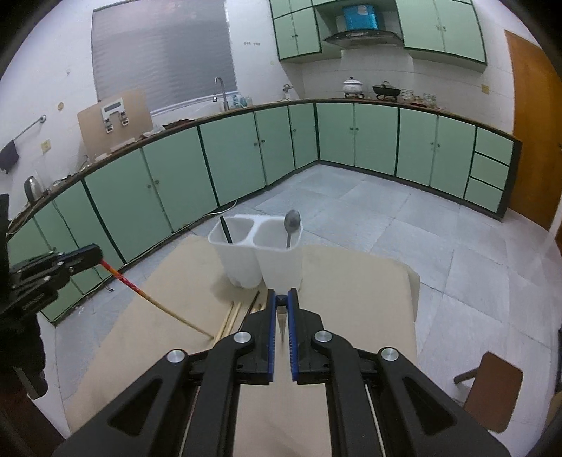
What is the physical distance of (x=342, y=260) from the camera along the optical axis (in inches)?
17.14

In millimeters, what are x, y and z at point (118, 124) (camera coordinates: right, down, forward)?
(-1121, -797, 1014)

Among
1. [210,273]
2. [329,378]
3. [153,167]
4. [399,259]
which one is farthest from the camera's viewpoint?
[153,167]

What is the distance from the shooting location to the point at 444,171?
56.31 inches

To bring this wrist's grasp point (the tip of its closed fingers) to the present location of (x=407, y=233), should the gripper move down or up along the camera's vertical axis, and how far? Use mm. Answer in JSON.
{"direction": "up", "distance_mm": 75}

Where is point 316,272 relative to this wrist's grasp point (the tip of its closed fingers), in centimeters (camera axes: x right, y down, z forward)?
(6.9, 2.8, 28.9)

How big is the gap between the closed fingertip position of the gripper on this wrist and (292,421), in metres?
0.21

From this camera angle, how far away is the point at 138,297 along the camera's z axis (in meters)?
0.41

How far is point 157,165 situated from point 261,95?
158.7 centimetres

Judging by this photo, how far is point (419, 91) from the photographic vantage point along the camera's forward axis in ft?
4.97

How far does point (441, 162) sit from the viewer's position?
4.628 ft

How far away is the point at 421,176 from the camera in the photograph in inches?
64.11

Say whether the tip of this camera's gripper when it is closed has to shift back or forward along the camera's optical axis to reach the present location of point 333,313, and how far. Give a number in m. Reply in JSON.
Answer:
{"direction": "forward", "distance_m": 0.209}

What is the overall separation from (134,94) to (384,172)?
2.30 metres

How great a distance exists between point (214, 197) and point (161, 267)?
1228 mm

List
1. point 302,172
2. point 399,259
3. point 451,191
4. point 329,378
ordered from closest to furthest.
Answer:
point 329,378, point 399,259, point 451,191, point 302,172

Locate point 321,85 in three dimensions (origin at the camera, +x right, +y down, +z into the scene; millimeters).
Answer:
(540, -2029, 2276)

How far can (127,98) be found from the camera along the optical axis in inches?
38.31

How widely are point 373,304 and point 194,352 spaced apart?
31.4 cm

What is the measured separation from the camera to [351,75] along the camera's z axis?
6.346ft

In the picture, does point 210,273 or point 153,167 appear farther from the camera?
point 153,167

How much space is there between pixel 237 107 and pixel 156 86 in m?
0.90

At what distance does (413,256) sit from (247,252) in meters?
1.11

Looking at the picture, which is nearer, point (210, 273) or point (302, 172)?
point (210, 273)

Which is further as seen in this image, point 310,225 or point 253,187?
point 253,187

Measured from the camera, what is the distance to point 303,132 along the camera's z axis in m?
2.06

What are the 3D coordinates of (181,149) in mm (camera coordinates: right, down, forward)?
(-682, -619, 1275)
